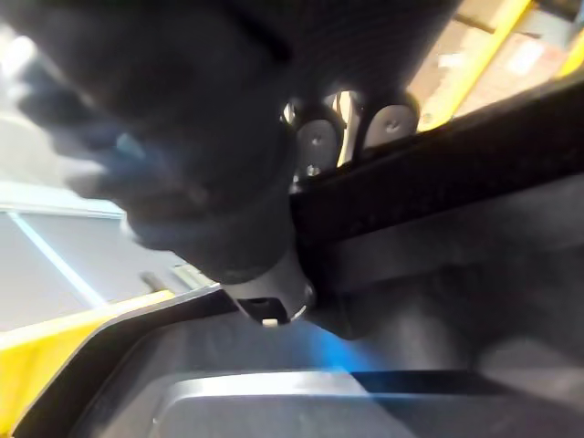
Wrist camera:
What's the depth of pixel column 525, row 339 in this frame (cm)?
About 9.3 cm.
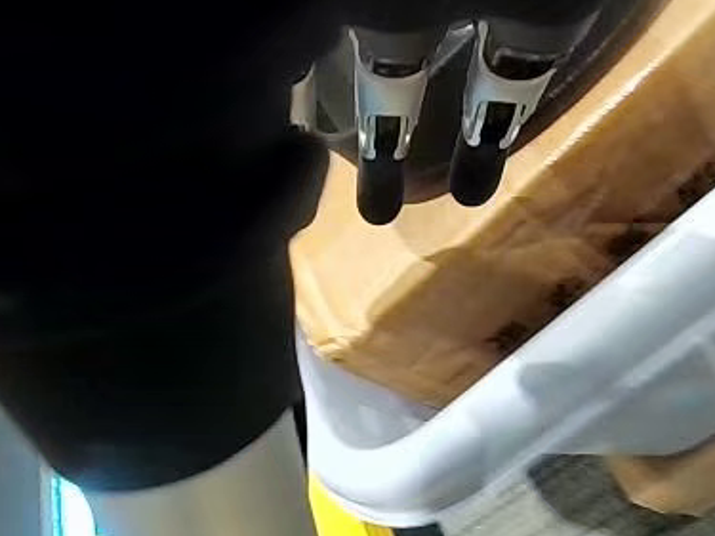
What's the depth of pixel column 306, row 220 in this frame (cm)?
About 7.1 cm.
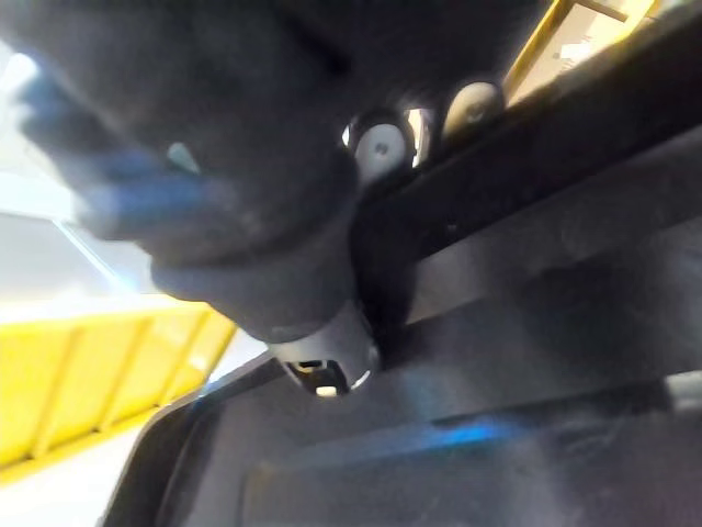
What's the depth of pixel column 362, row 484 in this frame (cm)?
About 10.3 cm.
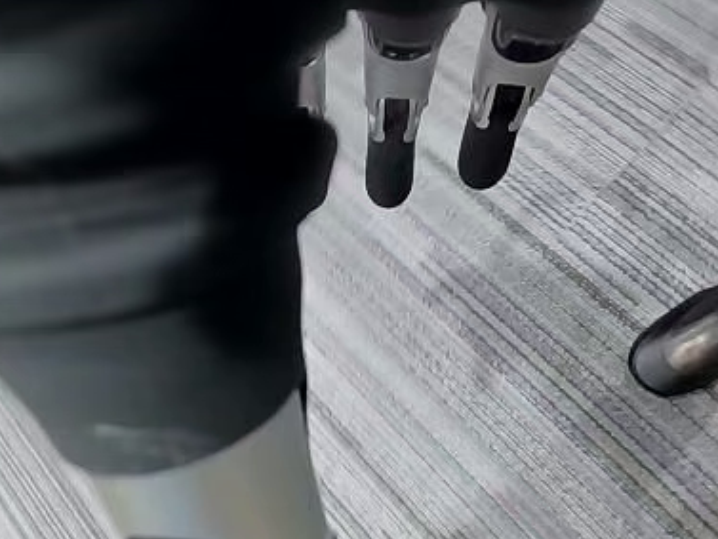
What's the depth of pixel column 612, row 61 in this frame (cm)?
About 56.1 cm.
